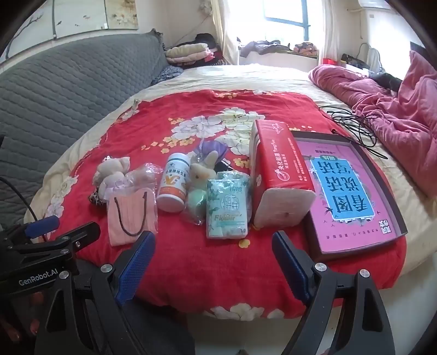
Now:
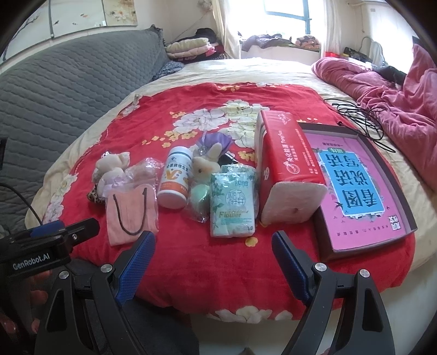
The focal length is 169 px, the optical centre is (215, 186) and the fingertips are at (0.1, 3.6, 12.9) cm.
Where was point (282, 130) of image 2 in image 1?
[274, 139]
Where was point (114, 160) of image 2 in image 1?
[115, 164]
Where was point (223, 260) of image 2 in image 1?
[218, 261]
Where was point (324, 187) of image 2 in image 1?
[312, 193]
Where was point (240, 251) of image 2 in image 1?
[234, 252]
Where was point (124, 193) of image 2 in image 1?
[125, 196]
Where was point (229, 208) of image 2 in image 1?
[224, 211]
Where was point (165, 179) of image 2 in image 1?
[164, 183]
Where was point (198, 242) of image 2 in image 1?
[195, 244]
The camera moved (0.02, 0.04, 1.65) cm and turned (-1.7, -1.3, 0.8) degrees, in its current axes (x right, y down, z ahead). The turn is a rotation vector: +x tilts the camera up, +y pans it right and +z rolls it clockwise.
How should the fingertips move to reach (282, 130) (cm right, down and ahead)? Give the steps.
In image 1: (274, 139)
Lens distortion: small
With the camera's turn undone = (274, 139) rotated by (1.7, 1.3, -0.8) degrees = (278, 132)
Parallax in x = 278 - 282 = -4 px, too small to triangulate
Estimated depth ≈ 23.0 cm
Right of the camera ≈ 10.1 cm
Down from the camera ≈ -8.5 cm
From the fingertips = (right, down, depth) - fingertips = (10.1, -8.5, 23.0) - (0.1, 3.6, 12.9) = (10.0, -12.1, 10.1) cm
If I closed now, would that point be between the fingertips? no
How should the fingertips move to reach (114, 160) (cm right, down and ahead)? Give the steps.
In image 1: (115, 164)
Lens distortion: too large to triangulate
Estimated depth ≈ 26.4 cm
Right of the camera ≈ -18.3 cm
Down from the camera ≈ -4.8 cm
From the fingertips = (right, down, depth) - fingertips = (-18.3, -4.8, 26.4) - (0.1, 3.6, 12.9) = (-18.4, -8.4, 13.5) cm
If I closed now, would that point be between the fingertips? no
